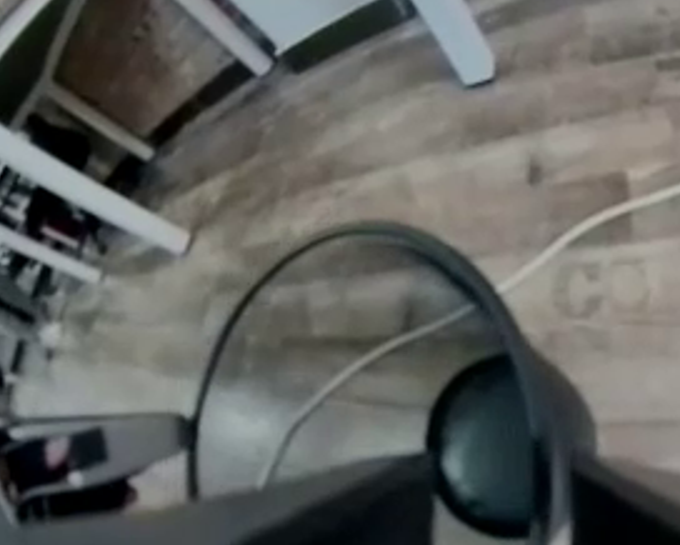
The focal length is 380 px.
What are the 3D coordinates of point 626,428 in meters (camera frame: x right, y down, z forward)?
(0.255, 0.154, 0.263)

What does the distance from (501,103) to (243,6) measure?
0.847m

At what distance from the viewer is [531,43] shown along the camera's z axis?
54.7cm

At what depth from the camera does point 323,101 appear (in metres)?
0.953

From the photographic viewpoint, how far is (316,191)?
2.569 ft

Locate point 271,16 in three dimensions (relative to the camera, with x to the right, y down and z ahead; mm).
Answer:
(-238, -702, 997)

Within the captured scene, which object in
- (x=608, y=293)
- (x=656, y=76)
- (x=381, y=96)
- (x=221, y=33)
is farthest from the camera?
(x=221, y=33)

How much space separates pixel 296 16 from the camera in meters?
0.974

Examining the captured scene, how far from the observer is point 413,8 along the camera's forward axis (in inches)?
33.90

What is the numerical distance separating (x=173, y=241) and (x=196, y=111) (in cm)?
95.8

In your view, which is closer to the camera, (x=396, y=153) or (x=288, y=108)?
(x=396, y=153)

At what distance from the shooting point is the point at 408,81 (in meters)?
0.736

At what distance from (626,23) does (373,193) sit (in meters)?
0.528

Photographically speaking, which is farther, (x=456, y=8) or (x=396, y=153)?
(x=396, y=153)

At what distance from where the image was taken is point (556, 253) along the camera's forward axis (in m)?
0.379

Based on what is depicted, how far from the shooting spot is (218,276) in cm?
93.9

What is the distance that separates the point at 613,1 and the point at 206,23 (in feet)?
4.249
